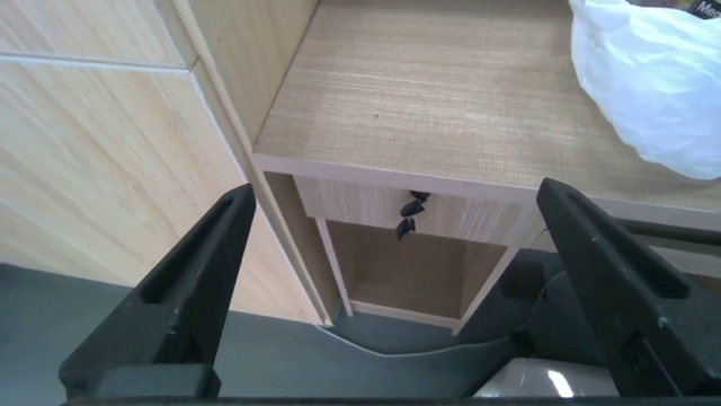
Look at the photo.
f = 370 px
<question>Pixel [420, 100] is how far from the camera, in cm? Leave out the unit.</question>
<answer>40</answer>
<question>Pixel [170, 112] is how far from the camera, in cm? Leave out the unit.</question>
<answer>32</answer>
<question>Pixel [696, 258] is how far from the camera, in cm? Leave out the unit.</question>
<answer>41</answer>
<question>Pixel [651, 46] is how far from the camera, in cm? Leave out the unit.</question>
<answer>26</answer>
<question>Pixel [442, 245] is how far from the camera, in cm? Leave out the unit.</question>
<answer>94</answer>
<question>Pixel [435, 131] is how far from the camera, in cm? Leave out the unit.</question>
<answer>38</answer>
